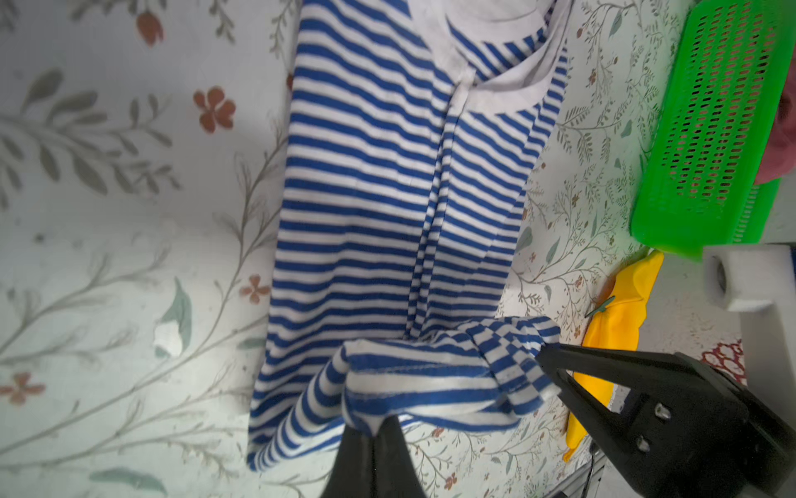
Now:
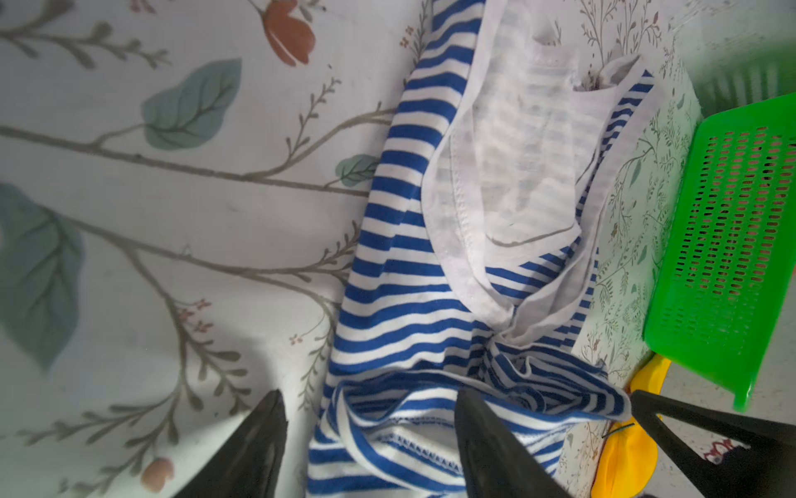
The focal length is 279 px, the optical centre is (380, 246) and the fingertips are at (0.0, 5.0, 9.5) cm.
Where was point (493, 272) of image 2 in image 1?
[457, 36]
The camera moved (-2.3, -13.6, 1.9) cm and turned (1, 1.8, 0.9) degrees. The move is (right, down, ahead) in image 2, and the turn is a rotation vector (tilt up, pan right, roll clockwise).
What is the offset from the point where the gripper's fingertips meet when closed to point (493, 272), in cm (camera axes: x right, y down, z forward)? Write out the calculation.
Same point in image 1: (457, 36)
Lens distortion: small
Corrected for the turn = (457, 36) rotated by (-1, -1.8, -0.9) degrees = (444, 44)
Shift in y = 44 - 272 = -228 px
Pixels from centre = 44 - 246 = -202 px
Depth = (focal length · move down - pixels from centre · move ahead) / shift = (279 · (-13.6) - (-202) · 1.9) / (-228) = (-3794.4 - (-383.8)) / (-228) = -3410.6 / (-228) = 15.0 cm
Right of the camera = (x - centre x) · depth / focal length = (493 - 380) · 15.0 / 279 = 6.1 cm
Down from the camera = (y - centre y) · depth / focal length = (272 - 246) · 15.0 / 279 = 1.4 cm
Offset = (right, down, depth) - fingertips = (6.1, 1.4, 15.0) - (0.0, 5.0, 9.5) = (6.1, -3.6, 5.5) cm
Would closing now pinch that exact spot? no
